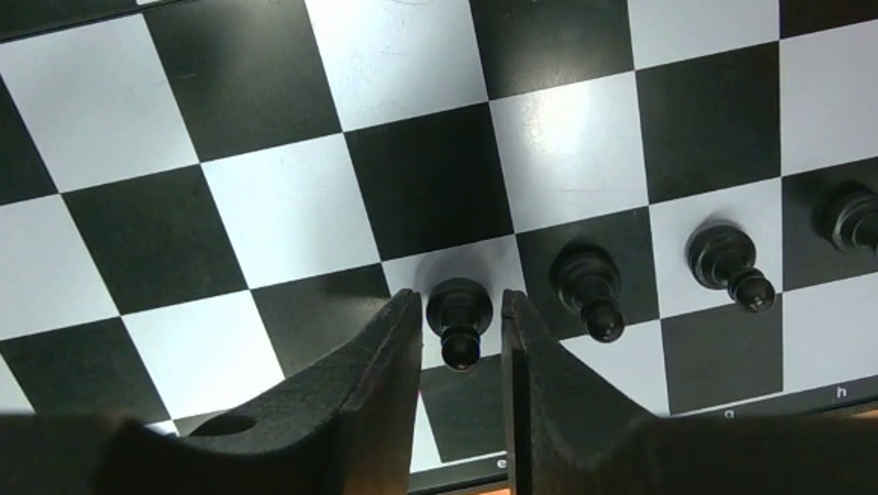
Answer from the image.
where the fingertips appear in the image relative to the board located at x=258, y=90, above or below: below
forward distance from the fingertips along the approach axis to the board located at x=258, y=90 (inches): 1.0
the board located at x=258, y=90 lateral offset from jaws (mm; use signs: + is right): -41
